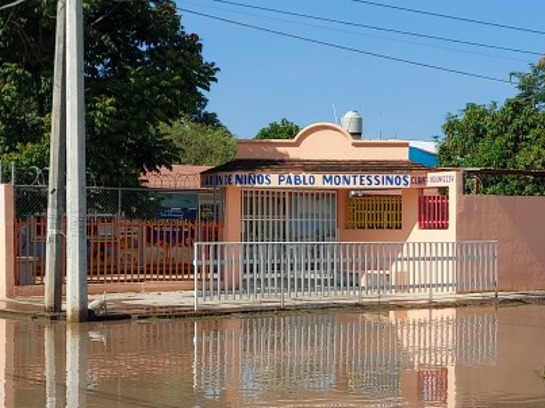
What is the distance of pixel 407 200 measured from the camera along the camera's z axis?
28641 mm

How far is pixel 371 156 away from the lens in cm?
2850

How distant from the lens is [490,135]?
119 feet

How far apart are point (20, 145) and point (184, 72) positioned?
408 cm

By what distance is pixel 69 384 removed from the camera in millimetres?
12947

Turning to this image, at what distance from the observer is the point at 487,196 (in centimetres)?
2640

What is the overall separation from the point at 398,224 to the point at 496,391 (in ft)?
53.9

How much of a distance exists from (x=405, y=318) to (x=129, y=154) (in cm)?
849

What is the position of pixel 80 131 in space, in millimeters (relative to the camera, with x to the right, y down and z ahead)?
(-3290, -1239, 19887)

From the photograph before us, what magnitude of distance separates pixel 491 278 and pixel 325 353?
10.3m

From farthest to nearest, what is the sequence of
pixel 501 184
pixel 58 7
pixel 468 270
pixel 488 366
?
1. pixel 501 184
2. pixel 468 270
3. pixel 58 7
4. pixel 488 366

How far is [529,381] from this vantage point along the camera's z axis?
42.8 ft

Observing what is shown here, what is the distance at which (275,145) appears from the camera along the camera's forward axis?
1106 inches

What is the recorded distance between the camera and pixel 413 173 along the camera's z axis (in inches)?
1064

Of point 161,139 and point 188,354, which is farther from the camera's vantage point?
point 161,139

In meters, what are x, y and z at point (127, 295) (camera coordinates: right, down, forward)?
(-3.10, 1.96, 24.73)

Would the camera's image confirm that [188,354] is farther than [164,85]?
No

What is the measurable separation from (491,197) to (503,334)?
8.40m

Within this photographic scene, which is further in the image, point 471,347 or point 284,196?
point 284,196

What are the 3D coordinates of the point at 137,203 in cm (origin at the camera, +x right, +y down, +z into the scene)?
(-294, -1, 2513)

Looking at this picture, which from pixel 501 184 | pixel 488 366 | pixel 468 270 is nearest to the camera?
pixel 488 366

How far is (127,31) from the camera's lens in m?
26.4

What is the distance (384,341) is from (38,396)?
6.71 m
